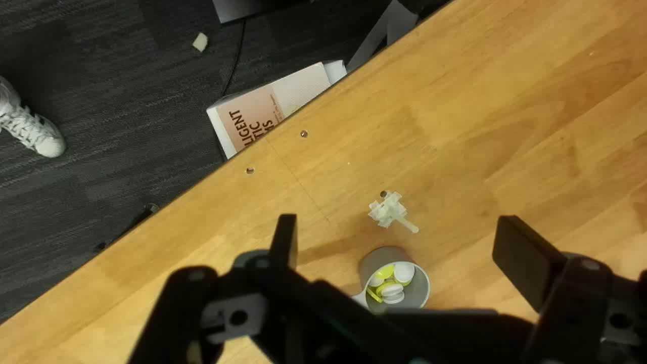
Looking at this photo, what's the depth of the point at (x=187, y=37) (centimetres)?
It's roughly 108.2 cm from the lens.
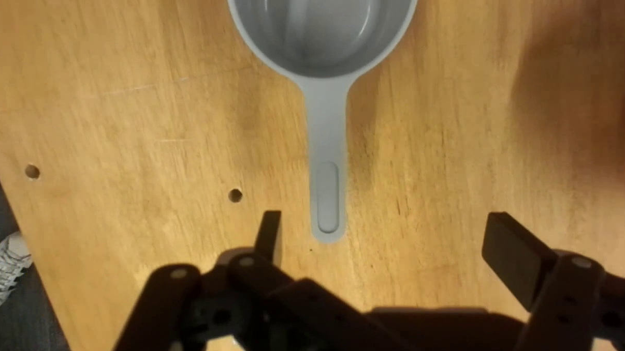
Looking at this photo, what's the depth of the point at (x=174, y=123) (centimetres)?
It's roughly 24.3 cm from the lens.
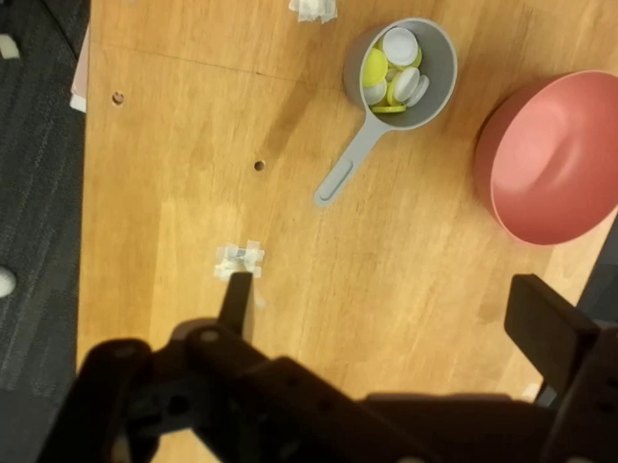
Looking at this photo, what's the depth of the point at (x=507, y=403) (centimetres)?
It's roughly 9.7 cm from the lens.
